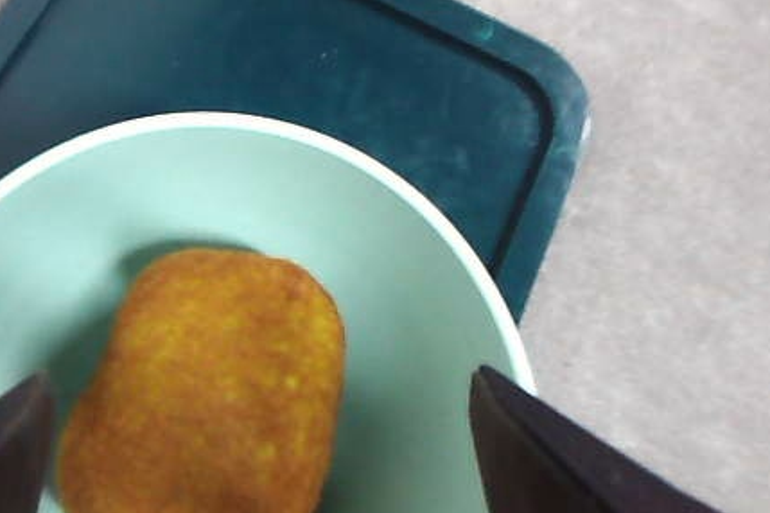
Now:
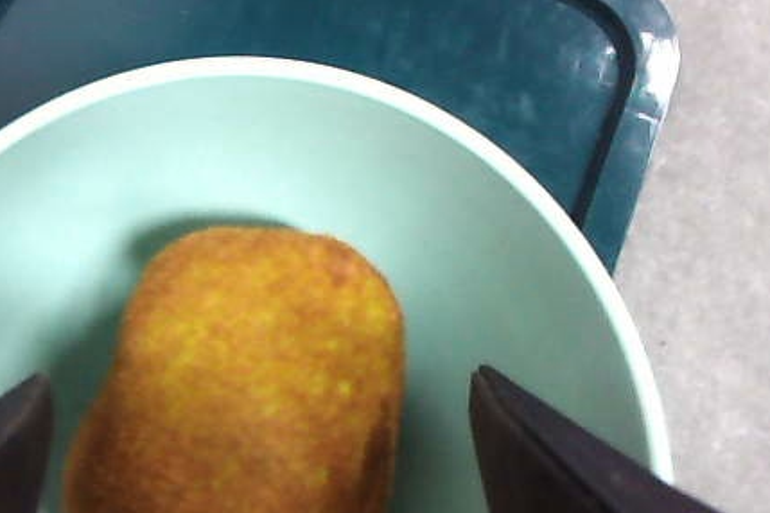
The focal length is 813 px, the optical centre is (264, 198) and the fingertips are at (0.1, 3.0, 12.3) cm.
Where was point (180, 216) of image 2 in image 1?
[164, 238]
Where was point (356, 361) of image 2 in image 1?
[302, 361]
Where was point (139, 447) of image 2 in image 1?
[123, 423]
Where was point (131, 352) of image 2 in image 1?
[121, 346]
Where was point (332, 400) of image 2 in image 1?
[282, 391]
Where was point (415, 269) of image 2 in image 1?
[357, 291]
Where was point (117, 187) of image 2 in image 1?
[113, 213]
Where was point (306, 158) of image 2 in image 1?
[271, 196]
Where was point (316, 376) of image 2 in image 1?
[269, 371]
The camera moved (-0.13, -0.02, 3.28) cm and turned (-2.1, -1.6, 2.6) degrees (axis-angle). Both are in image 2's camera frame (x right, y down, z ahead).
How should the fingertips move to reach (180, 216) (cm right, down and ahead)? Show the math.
Match in image 1: (164, 238)
Lens distortion: small
Without the rotation = (164, 238) rotated by (2.1, 1.6, -2.6) degrees = (188, 212)
Disparity in x = 188 - 180 = 8 px, too small to triangulate
Estimated depth ~ 16.2 cm
Right of the camera = (x - centre x) * depth / focal length = (180 - 264) * 16.2 / 813 = -1.7 cm
Down from the camera = (y - centre y) * depth / focal length = (216 - 198) * 16.2 / 813 = 0.4 cm
Offset = (right, down, depth) - fingertips = (-1.7, 0.4, 16.2) - (0.1, 3.0, 12.3) = (-1.8, -2.6, 3.9) cm
If I closed now, would that point be between the fingertips? no
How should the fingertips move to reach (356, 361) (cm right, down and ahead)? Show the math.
Match in image 1: (302, 361)
Lens distortion: small
Without the rotation = (302, 361) rotated by (2.1, 1.6, -2.6) degrees = (331, 328)
Disparity in y = 328 - 361 = -33 px
Pixels from centre = 328 - 198 = 130 px
Depth = (focal length * move down - pixels from centre * move ahead) / disparity = (813 * (-0.02) - 130 * 3.28) / (-33) = (-16.26 - 426.4) / (-33) = -442.66 / (-33) = 13.4 cm
Right of the camera = (x - centre x) * depth / focal length = (356 - 264) * 13.4 / 813 = 1.5 cm
Down from the camera = (y - centre y) * depth / focal length = (361 - 198) * 13.4 / 813 = 2.7 cm
Offset = (right, down, depth) - fingertips = (1.5, 2.7, 13.4) - (0.1, 3.0, 12.3) = (1.4, -0.3, 1.1) cm
If I closed now, would that point be between the fingertips? maybe
